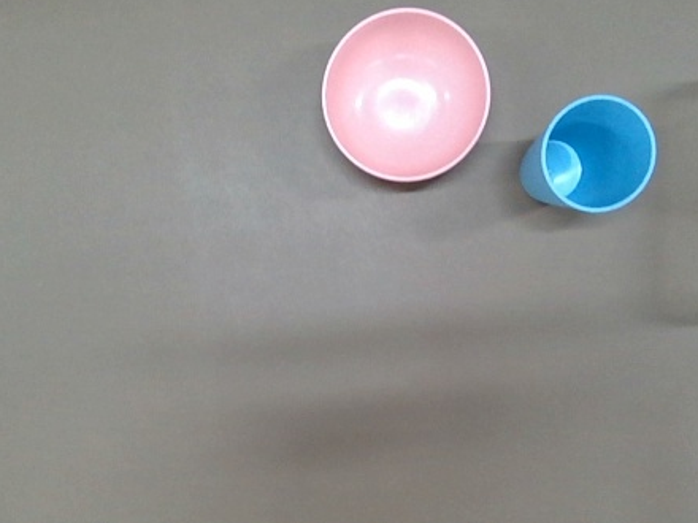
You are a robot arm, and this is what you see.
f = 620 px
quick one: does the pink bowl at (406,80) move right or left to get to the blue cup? right
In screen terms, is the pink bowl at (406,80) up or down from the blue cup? up
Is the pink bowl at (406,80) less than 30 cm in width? yep
